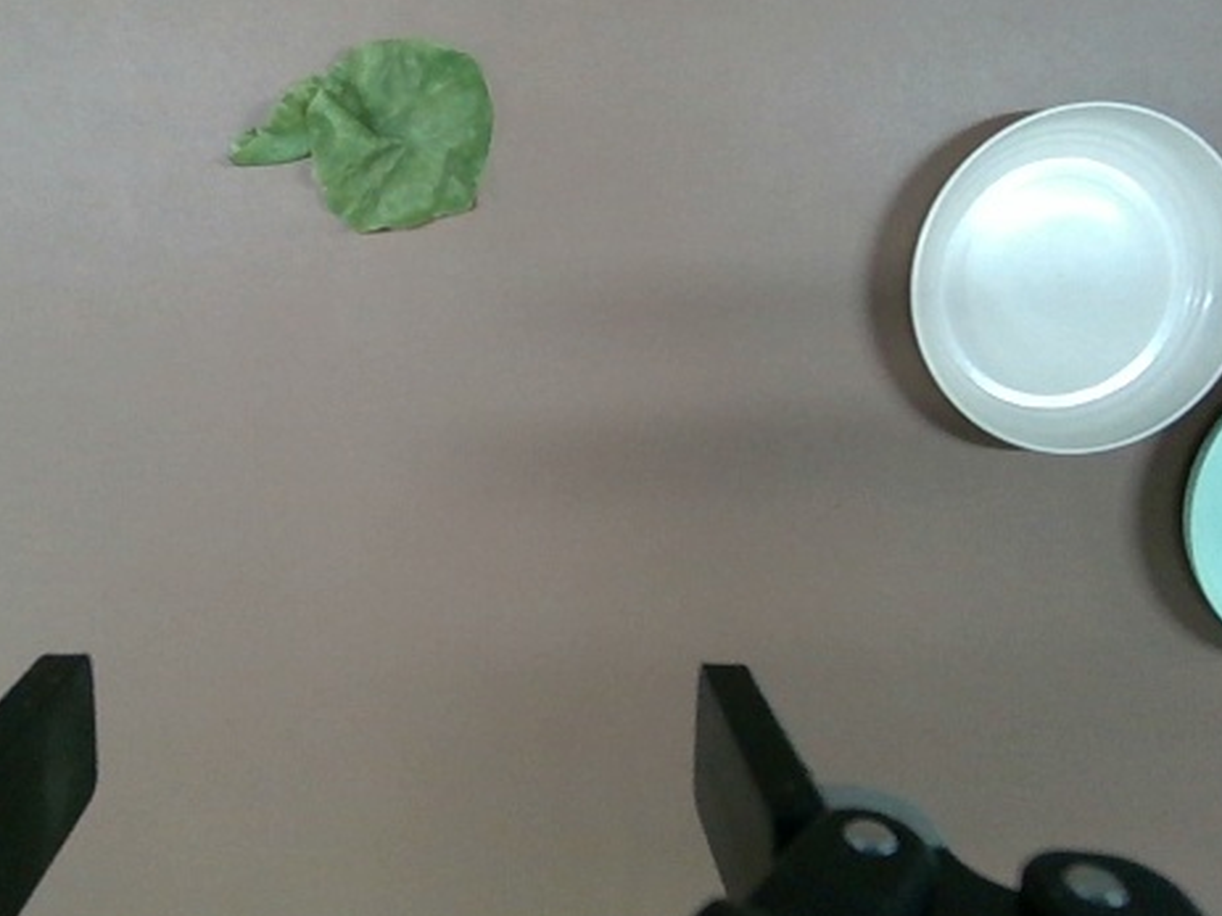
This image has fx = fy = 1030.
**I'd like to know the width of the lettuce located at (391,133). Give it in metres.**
0.139 m

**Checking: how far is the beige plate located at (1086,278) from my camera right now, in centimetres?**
58.5 cm

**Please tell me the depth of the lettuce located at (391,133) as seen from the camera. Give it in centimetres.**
56.0 cm

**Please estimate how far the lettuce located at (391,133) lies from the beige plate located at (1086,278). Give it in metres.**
0.406 m

